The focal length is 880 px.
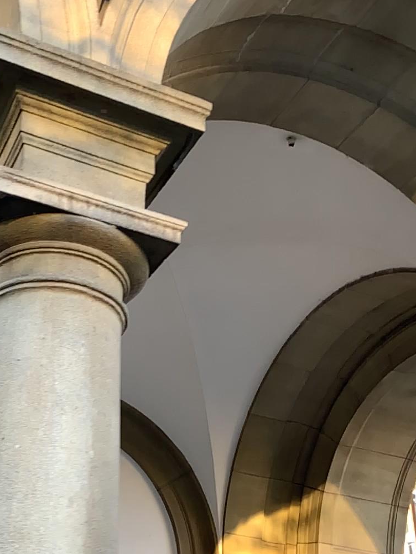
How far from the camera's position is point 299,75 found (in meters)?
4.20

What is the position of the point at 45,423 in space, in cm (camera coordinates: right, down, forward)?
(-36, 33, 193)

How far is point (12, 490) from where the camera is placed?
1835 mm

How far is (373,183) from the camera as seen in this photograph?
15.6ft

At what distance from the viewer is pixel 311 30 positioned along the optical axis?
3967 mm

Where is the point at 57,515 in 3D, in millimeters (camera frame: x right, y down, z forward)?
(-318, 506, 1833)

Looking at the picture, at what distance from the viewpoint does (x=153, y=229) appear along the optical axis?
2263mm

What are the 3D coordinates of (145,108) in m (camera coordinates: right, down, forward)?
(-0.17, -0.46, 2.43)

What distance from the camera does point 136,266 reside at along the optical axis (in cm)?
232

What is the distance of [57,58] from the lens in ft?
7.76

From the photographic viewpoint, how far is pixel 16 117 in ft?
7.65

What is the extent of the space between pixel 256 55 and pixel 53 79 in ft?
6.15

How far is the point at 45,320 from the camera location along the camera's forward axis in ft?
6.79
